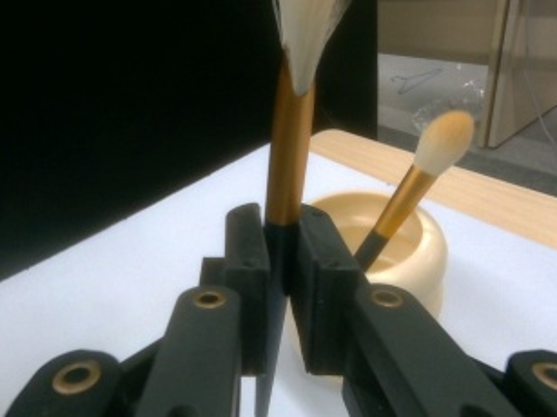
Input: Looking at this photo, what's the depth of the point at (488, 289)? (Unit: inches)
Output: 12.4 in
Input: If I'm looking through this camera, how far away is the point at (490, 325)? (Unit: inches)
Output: 11.4 in
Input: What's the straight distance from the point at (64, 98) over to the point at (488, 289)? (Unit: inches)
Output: 23.6 in
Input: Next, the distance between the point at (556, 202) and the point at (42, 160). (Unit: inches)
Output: 26.3 in
